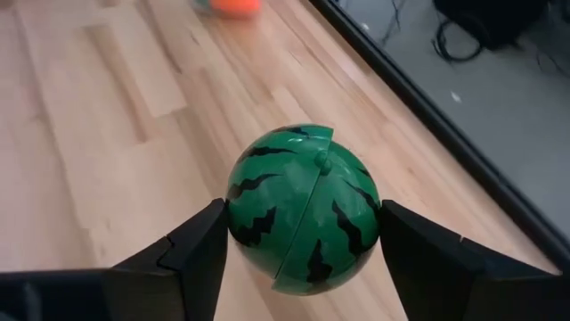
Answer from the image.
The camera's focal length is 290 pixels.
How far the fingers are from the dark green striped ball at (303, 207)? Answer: Around 0.02 m
